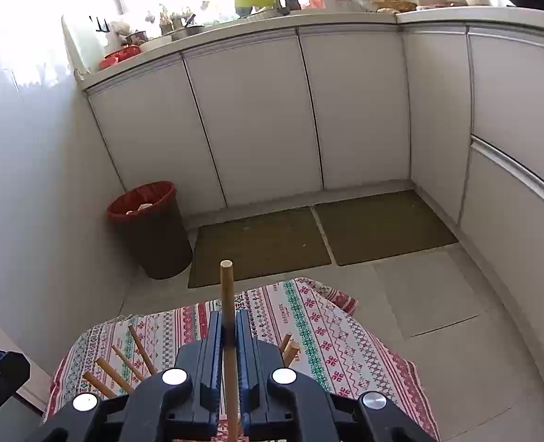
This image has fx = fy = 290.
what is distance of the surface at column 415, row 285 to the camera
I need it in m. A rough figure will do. 0.80
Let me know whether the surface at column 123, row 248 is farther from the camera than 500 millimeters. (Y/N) Y
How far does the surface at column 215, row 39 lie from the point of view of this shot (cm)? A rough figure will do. 83
